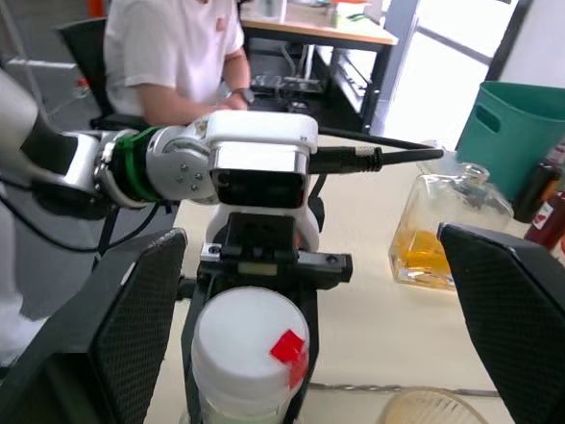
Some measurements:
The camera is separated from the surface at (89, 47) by 100.5 centimeters.
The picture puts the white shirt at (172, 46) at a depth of 90.7 centimeters.
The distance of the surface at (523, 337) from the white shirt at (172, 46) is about 99.0 centimeters.
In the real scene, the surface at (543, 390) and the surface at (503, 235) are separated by 3.3 centimeters, point to point.
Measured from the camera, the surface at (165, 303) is 8.5 centimeters away.
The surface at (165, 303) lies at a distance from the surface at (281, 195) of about 8.5 centimeters.
